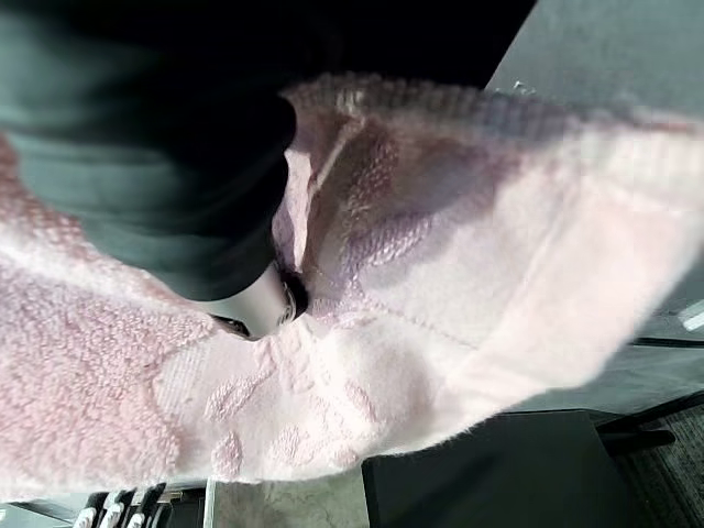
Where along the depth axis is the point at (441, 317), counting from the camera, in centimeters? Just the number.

12.7

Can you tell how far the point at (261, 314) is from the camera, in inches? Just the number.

3.7

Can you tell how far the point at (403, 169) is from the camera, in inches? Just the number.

3.9

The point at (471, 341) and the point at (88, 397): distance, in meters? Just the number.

0.135

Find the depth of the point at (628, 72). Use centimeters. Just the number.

13.3

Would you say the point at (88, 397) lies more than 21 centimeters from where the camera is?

No

